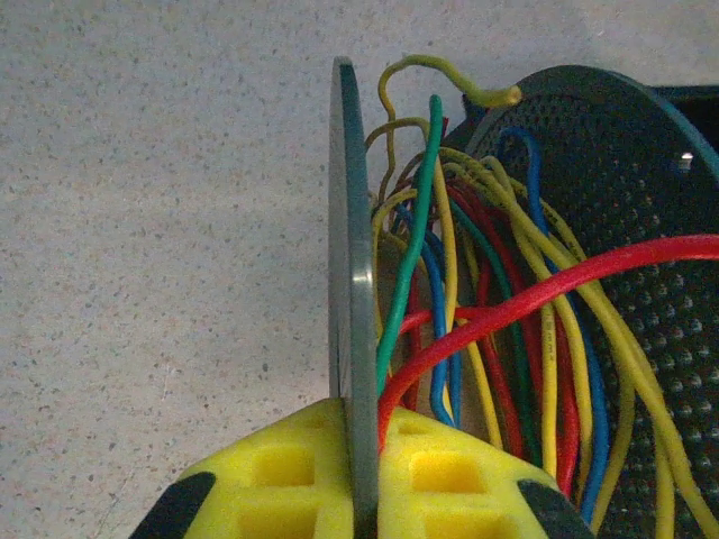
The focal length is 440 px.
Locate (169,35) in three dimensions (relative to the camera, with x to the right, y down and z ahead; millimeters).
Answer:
(-128, -157, 291)

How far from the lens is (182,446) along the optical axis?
0.848 ft

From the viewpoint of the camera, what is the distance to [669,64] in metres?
0.436

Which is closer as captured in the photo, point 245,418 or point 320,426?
point 320,426

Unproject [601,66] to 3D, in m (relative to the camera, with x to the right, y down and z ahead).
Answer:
(0.228, -0.191, 0.408)

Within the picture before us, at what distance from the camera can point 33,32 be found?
0.266 meters

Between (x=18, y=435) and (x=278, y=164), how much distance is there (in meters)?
0.218

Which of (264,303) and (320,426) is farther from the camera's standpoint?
(264,303)

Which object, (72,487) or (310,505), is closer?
(310,505)

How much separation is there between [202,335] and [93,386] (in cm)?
6.5

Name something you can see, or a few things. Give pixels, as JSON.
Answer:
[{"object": "cables", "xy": [491, 352]}]

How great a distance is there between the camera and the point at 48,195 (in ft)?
0.840

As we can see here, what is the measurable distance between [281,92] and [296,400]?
0.212m

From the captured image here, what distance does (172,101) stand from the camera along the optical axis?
0.285 meters

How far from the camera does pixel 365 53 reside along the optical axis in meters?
0.334

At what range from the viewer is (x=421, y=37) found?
0.351m

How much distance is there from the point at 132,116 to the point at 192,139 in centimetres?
3.9

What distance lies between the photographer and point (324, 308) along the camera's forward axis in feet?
0.970
